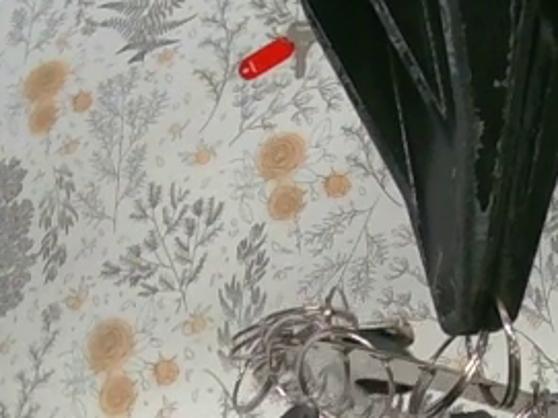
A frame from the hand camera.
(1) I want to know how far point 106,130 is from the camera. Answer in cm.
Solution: 69.1 centimeters
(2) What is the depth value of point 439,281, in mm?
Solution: 143 millimeters
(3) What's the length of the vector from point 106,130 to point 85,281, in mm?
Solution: 136 millimeters
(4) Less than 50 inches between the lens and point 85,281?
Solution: Yes
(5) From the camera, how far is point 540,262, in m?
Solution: 0.472 meters
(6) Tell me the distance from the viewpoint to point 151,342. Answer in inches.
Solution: 22.3 inches
